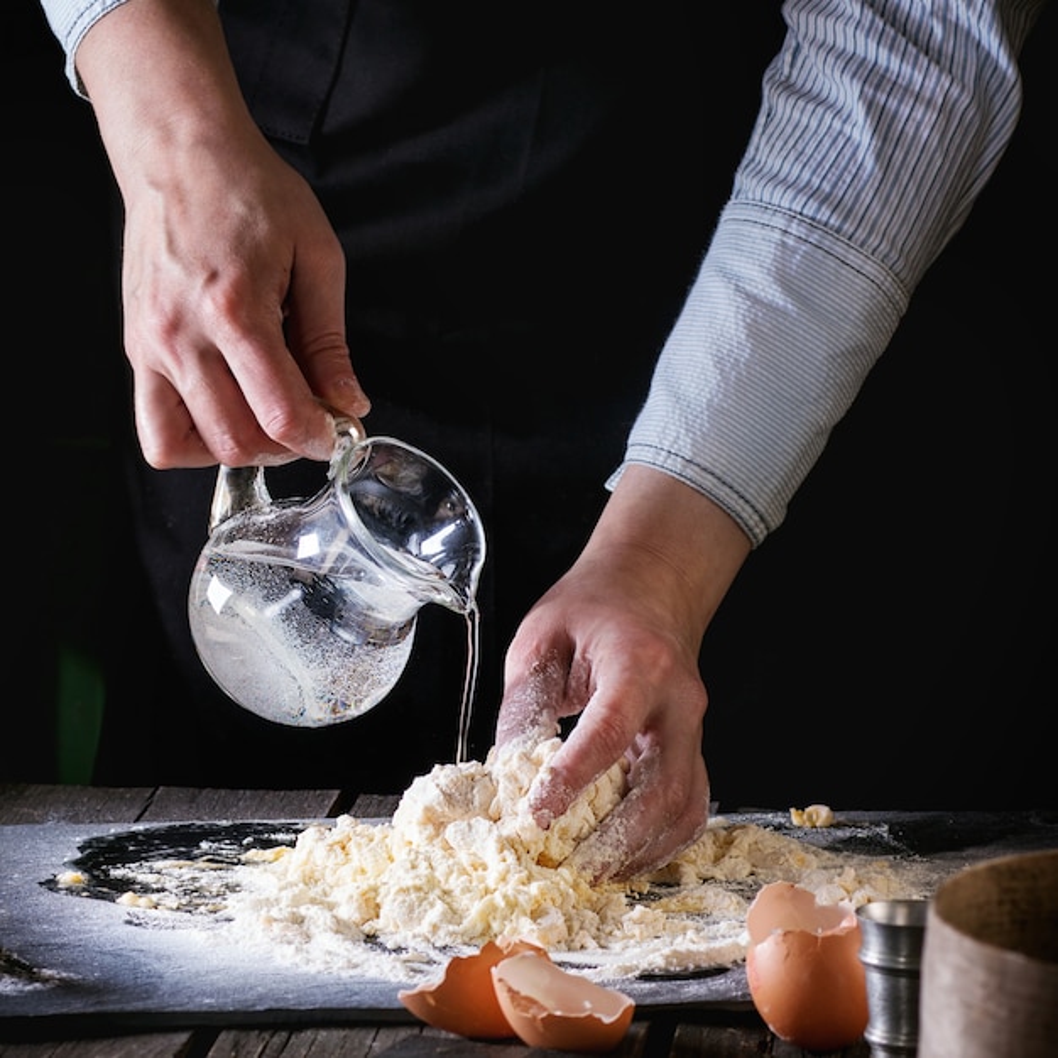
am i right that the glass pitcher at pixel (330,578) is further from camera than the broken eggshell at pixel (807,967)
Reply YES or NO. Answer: YES
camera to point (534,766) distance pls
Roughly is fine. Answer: About 999 millimetres
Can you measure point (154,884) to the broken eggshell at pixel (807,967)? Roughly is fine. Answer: About 302 millimetres
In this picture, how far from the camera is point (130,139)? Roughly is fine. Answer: About 990 millimetres
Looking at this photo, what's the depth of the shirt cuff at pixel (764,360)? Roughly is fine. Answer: About 1120 millimetres
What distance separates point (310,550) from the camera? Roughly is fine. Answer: About 983 millimetres
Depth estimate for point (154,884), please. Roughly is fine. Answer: About 1014 millimetres
